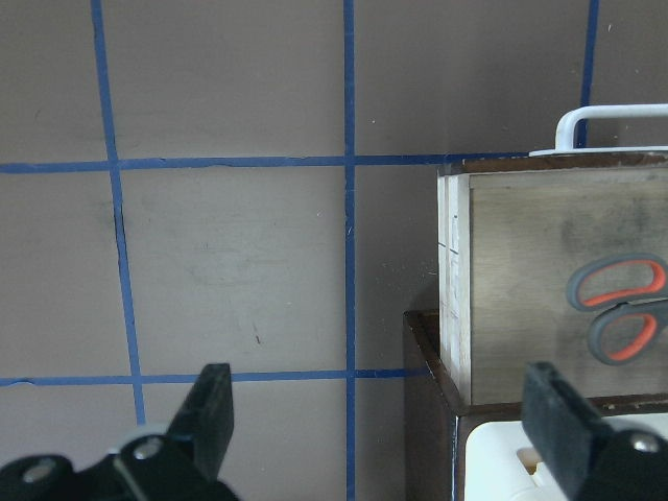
The move that takes the tool tip to the white handle, in its own frame, is 14.3 cm right, 7.7 cm up and 21.4 cm forward.
